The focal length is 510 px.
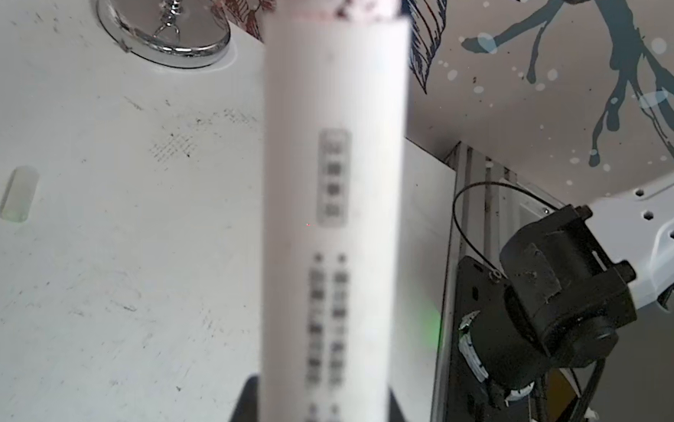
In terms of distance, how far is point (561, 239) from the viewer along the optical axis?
1.320 feet

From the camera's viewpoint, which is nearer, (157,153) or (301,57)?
(301,57)

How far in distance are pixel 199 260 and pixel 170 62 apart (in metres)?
0.22

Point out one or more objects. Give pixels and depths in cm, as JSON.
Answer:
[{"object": "white pen", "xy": [333, 171], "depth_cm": 5.1}, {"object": "whitish cap", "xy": [17, 194], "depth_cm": 35.8}]

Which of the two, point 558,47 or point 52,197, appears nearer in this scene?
point 52,197

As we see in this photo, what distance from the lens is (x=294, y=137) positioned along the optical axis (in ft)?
0.17

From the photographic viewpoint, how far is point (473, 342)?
0.47 metres

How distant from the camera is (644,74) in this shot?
610 mm

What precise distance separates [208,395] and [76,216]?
15.0 centimetres

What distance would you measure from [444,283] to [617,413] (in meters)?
0.19

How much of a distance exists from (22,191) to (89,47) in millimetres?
182

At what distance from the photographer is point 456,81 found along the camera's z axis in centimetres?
67.2

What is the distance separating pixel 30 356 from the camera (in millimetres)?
311

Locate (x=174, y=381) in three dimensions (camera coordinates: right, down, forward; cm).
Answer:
(-10.3, 9.7, 34.6)

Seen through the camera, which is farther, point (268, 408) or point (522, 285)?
point (522, 285)

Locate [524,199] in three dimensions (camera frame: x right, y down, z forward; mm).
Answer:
(246, -20, 705)

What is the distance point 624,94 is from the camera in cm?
63.1

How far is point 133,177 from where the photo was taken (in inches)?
16.41
